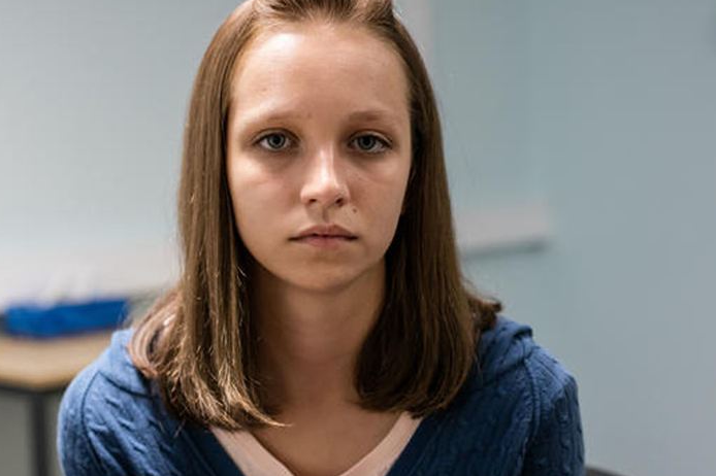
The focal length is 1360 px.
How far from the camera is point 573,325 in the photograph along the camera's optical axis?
152 inches

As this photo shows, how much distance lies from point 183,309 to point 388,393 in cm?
20

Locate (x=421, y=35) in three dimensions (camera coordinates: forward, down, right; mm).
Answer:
(3482, -518, 162)

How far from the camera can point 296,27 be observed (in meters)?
1.13

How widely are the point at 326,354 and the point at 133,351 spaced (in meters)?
0.17

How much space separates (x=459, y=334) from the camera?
4.01 ft

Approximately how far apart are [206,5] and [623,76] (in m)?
1.44

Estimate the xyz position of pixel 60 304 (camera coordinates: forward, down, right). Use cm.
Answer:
(288, 14, -63)

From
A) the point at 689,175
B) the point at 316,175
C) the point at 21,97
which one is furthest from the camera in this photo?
the point at 689,175

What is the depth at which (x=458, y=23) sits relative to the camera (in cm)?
368

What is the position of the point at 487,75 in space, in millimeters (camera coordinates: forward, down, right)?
(3789, -452, 360)

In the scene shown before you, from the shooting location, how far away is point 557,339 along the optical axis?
3870mm

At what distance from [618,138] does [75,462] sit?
109 inches

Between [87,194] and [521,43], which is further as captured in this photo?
[521,43]

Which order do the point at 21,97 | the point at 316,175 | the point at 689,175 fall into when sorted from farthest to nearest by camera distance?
the point at 689,175
the point at 21,97
the point at 316,175

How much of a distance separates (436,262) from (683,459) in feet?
8.63

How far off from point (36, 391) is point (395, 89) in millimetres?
1503

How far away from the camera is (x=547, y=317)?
393 centimetres

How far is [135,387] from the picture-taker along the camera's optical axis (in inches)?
47.3

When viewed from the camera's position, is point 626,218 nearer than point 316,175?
No

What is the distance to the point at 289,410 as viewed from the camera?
1.24 m

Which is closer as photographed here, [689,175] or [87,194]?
[87,194]

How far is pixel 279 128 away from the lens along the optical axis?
1.12 m
